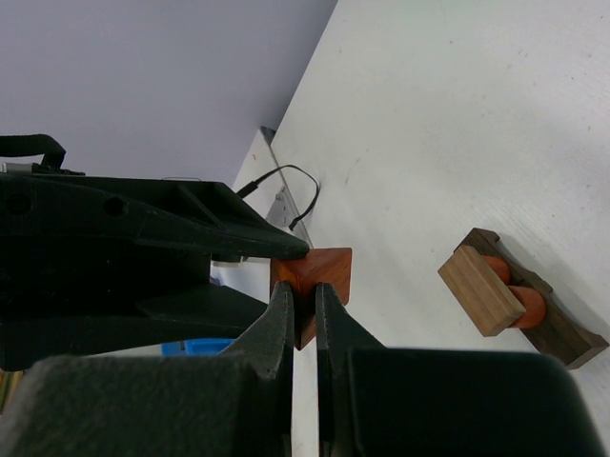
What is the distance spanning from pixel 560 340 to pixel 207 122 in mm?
691

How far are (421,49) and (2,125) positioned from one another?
0.716 m

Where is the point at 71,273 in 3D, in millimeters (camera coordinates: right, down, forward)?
(-102, 17, 156)

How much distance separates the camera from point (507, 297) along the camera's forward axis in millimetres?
241

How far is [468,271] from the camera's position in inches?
10.34

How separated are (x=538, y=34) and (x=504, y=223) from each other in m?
0.160

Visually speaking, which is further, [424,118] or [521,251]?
[424,118]

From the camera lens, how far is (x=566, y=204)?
0.904 ft

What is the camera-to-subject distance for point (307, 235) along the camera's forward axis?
1.937ft

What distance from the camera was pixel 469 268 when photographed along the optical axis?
0.862 feet

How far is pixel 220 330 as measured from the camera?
15.4 cm

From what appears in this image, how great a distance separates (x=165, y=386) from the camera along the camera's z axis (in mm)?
32

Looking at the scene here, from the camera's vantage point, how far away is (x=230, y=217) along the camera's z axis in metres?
0.167

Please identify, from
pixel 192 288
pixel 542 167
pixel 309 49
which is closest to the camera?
pixel 192 288

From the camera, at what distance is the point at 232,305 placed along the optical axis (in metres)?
0.167

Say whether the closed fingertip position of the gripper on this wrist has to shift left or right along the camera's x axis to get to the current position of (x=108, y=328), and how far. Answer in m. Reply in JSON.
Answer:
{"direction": "left", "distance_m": 0.081}

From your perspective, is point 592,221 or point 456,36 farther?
point 456,36

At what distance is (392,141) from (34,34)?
0.570m

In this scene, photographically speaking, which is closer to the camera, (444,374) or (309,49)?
(444,374)

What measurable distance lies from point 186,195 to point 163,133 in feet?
2.156

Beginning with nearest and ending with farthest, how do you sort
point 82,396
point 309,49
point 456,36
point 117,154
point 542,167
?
1. point 82,396
2. point 542,167
3. point 456,36
4. point 309,49
5. point 117,154

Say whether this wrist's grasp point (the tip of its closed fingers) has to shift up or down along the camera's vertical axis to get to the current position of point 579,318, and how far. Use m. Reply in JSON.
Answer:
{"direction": "down", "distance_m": 0.041}

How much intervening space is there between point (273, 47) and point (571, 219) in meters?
0.569

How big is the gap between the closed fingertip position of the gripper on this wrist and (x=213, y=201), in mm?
59

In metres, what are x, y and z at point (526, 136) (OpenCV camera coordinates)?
(0.177, -0.081, 0.307)

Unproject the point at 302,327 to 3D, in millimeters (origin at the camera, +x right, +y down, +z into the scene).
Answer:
(-4, 33, 134)

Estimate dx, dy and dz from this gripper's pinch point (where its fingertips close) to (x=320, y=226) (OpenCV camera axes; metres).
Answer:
(0.013, -0.030, 0.414)
